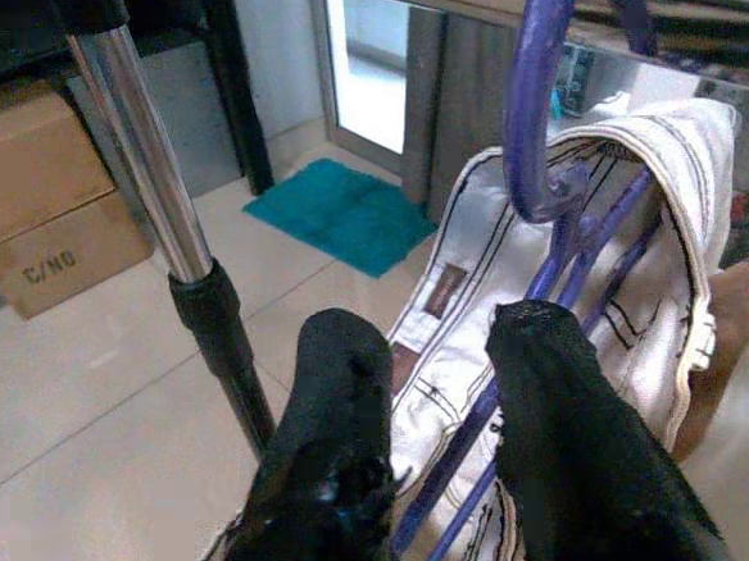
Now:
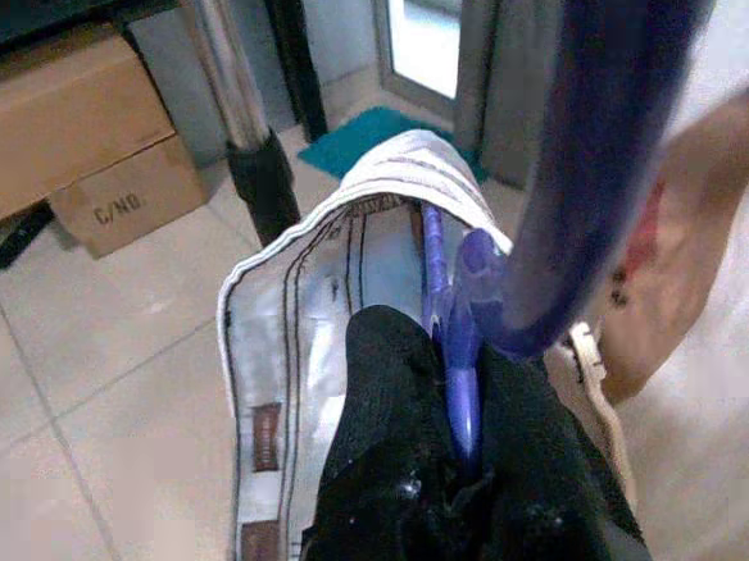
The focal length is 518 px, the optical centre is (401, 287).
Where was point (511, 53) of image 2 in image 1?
[452, 116]
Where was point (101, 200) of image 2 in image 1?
[32, 259]
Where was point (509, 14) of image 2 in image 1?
[450, 81]
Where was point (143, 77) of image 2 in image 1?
[80, 134]
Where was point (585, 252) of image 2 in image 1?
on the gripper
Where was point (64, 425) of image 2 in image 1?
out of view
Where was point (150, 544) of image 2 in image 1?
out of view
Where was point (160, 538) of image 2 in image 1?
out of view
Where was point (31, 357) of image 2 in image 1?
out of view
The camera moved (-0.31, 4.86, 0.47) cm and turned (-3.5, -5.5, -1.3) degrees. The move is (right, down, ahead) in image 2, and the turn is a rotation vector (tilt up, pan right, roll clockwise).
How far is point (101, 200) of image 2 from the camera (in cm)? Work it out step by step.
In image 1: (32, 259)
Lens distortion: small
Without the rotation = (32, 259) rotated by (3.5, 5.5, 1.3) degrees = (102, 222)
Shift in y = 222 - 200 = 22 px
Pixels from centre = 222 - 287 = -65 px
Depth = (focal length * move down - pixels from centre * move ahead) / shift = (518 * 4.86 - (-65) * 0.47) / 22 = (2517.48 - (-30.55)) / 22 = 2548.03 / 22 = 115.8 cm
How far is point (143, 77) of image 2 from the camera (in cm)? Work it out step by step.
In image 1: (80, 134)
Lens distortion: small
Without the rotation = (80, 134) rotated by (3.5, 5.5, 1.3) degrees = (143, 101)
Shift in y = 101 - 77 = 24 px
Pixels from centre = 101 - 287 = -186 px
Depth = (focal length * move down - pixels from centre * move ahead) / shift = (518 * 4.86 - (-186) * 0.47) / 24 = (2517.48 - (-87.42)) / 24 = 2604.9 / 24 = 108.5 cm
